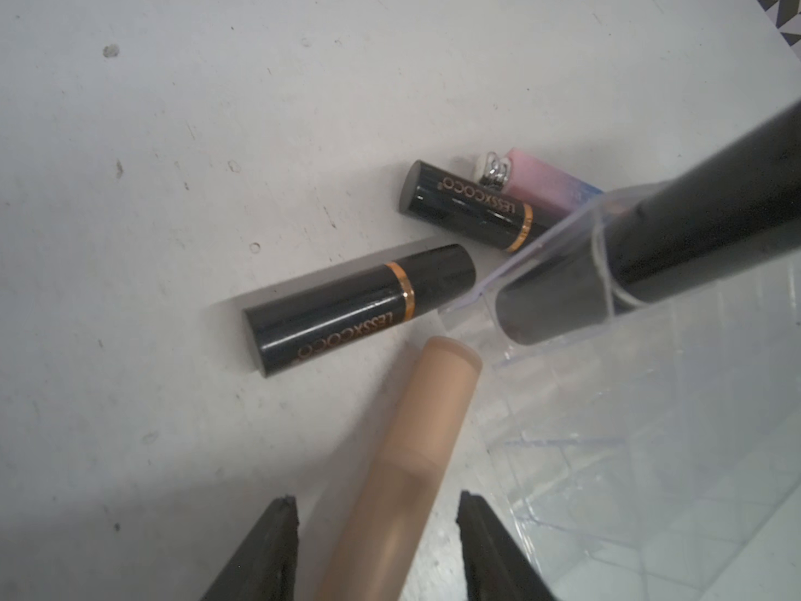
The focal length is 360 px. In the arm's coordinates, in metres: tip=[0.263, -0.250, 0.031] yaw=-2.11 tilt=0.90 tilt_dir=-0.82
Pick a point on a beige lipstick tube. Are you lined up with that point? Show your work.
Beige lipstick tube: pixel (377, 544)
Going straight down, the gripper lands at: (343, 498)
Error right in the picture ≈ 0.006 m
Error up in the picture ≈ -0.009 m
Picture right, in the arm's axes = (cos(yaw), sin(yaw)) = (cos(-2.11), sin(-2.11)) = (-0.513, -0.858)
Picture up, in the arm's axes = (-sin(yaw), cos(yaw)) = (0.858, -0.513)
Move = error right * picture right + error up * picture up = 0.006 * (-0.513, -0.858) + (-0.009) * (0.858, -0.513) = (-0.011, -0.001) m
Goal = tip + move = (0.263, -0.250) + (-0.011, -0.001) = (0.252, -0.251) m
Length of the move = sqrt((-0.011)^2 + (-0.001)^2) = 0.011 m
Lined up (within 0.02 m)? 0.011 < 0.02, so yes
